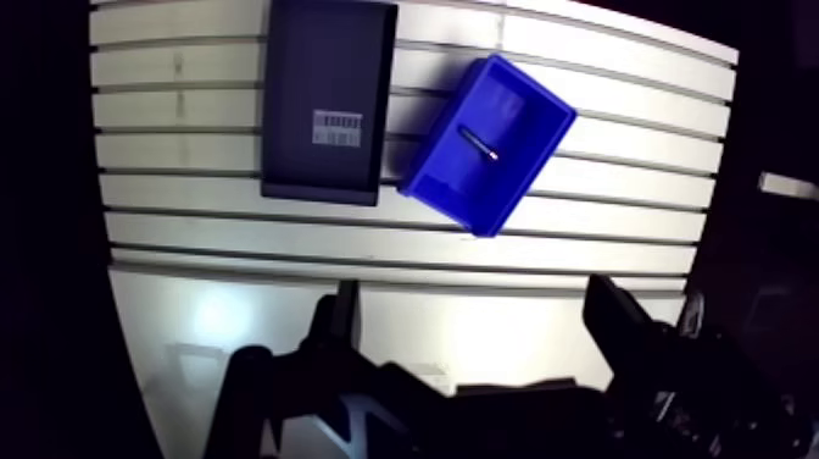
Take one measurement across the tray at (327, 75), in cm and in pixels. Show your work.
Physical span ≈ 12.7 cm
Edge pixels: (263, 95), (387, 105)
Span in the image = sqrt((387 - 263)^2 + (105 - 95)^2) = 124 px
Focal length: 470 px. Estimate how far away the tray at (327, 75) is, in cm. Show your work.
Depth = focal length * physical span / span in the image = 470 * 12.7 / 124 = 48.1 cm
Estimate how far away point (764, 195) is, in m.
1.475
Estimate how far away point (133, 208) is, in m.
0.519
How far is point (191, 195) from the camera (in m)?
0.512
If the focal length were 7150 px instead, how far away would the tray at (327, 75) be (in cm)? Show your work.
Depth = focal length * physical span / span in the image = 7150 * 12.7 / 124 = 732.3 cm
